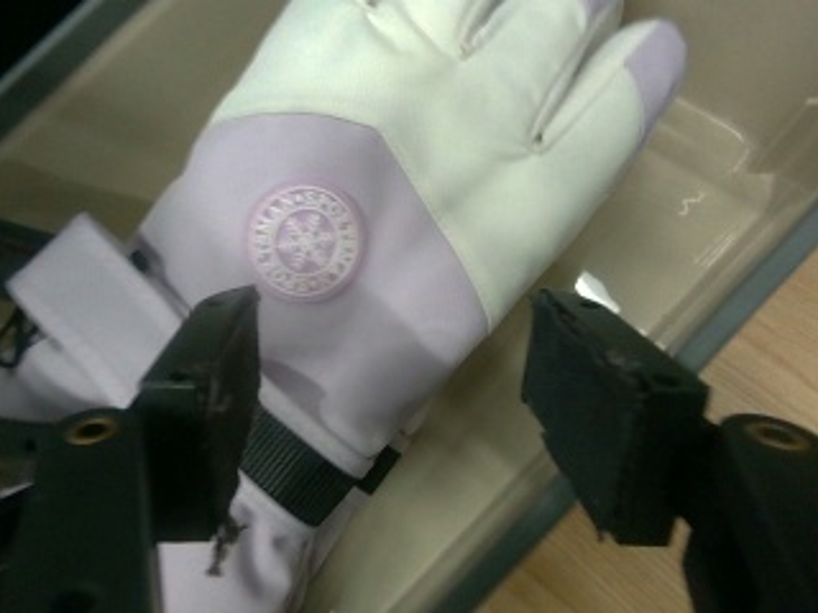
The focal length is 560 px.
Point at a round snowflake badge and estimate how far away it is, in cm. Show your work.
Location: (305, 220)
Edge pixels: (305, 187), (305, 300)
Apparent span = 300 - 187 = 113 px
True span ≈ 2.7 cm
Distance from the camera = focal length * true span / apparent span = 560 * 2.7 / 113 = 13.4 cm
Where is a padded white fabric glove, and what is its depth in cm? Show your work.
Location: (420, 141)
Edge pixels: (196, 147), (467, 352)
Apparent span = sqrt((467 - 196)^2 + (352 - 147)^2) = 340 px
True span ≈ 9.0 cm
Distance from the camera = focal length * true span / apparent span = 560 * 9.0 / 340 = 14.8 cm
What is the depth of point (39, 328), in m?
0.147
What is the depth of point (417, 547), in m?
0.174
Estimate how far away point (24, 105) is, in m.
0.179
